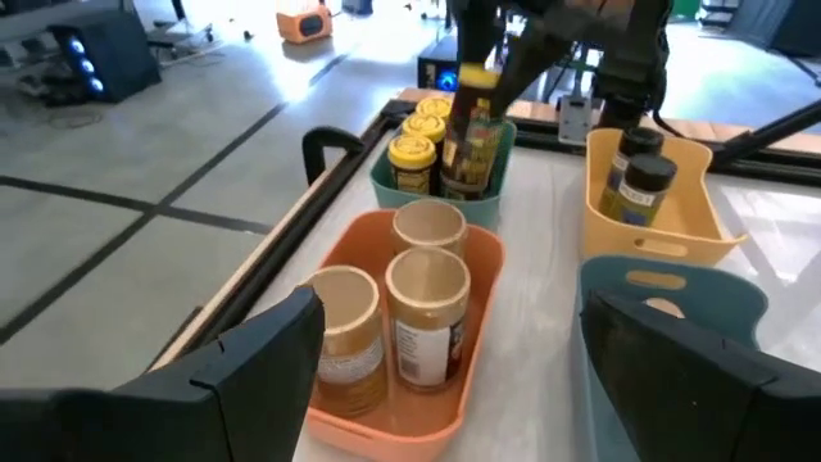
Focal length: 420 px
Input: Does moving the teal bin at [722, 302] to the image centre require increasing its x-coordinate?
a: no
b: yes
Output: a
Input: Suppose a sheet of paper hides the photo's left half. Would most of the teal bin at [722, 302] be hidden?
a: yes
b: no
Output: b
